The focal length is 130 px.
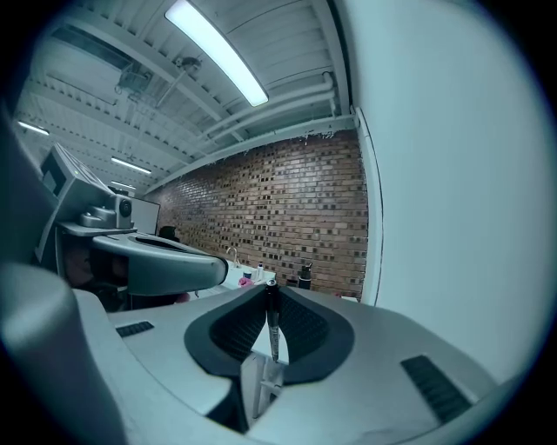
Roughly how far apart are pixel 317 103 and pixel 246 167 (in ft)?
4.195

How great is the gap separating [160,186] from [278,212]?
4716 millimetres

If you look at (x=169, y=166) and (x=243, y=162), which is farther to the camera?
(x=169, y=166)

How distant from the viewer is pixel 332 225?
1165 mm

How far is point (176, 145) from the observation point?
2.227 m

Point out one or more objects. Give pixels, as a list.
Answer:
- black pen (272, 328)

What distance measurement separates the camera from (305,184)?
1.340m

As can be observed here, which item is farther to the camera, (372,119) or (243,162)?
(243,162)

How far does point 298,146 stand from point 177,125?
1.927 metres

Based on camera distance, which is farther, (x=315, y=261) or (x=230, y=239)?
(x=230, y=239)

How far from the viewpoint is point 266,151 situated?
164.3cm

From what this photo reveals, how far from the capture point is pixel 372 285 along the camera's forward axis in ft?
2.079

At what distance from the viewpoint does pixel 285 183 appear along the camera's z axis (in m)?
1.443

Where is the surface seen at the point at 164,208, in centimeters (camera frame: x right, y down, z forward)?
(-313.3, -40.7, 294.9)

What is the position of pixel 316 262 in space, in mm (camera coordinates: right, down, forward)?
(346, 371, 1168)

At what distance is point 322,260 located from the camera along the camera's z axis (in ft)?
3.767

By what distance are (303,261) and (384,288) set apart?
2.479ft

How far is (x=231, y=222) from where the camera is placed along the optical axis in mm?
1693
